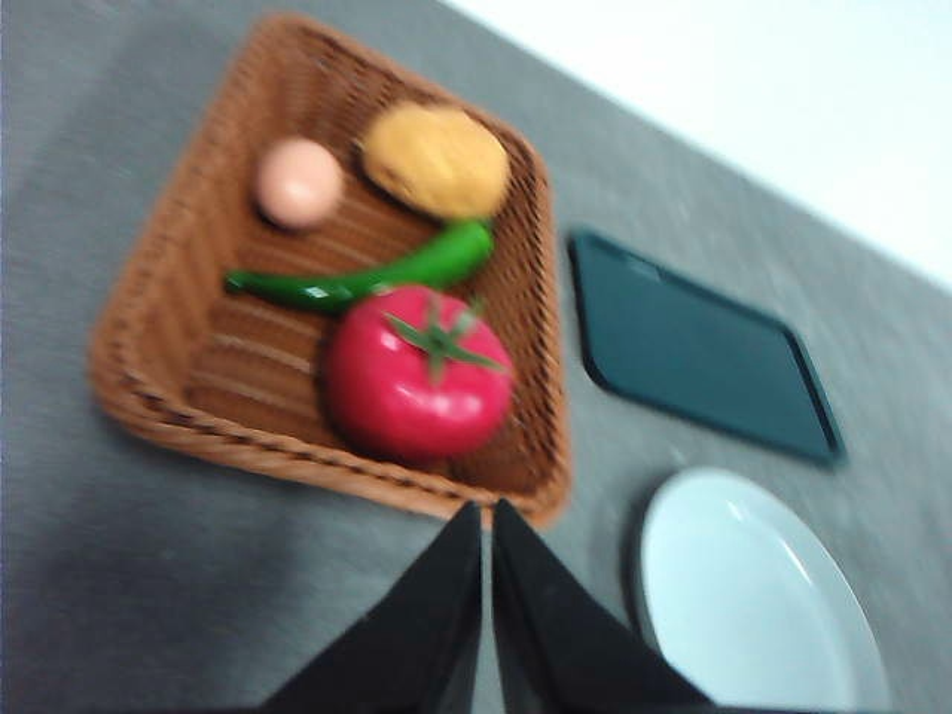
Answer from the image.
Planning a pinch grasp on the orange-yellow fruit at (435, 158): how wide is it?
roughly 63 millimeters
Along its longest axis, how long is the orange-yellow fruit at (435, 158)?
roughly 92 millimeters
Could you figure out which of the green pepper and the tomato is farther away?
the green pepper
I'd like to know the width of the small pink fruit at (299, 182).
roughly 44 millimeters
